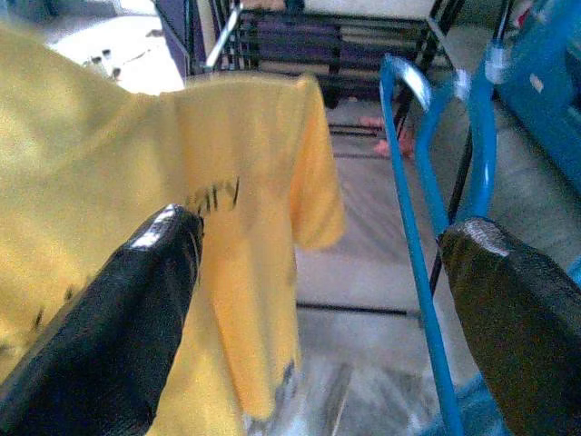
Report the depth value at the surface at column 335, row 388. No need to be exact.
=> ~816 millimeters
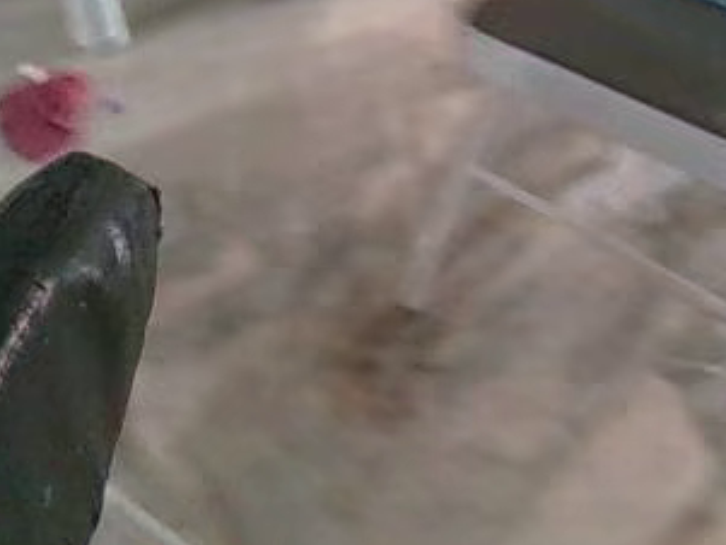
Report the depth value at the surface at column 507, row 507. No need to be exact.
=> ~1016 millimeters
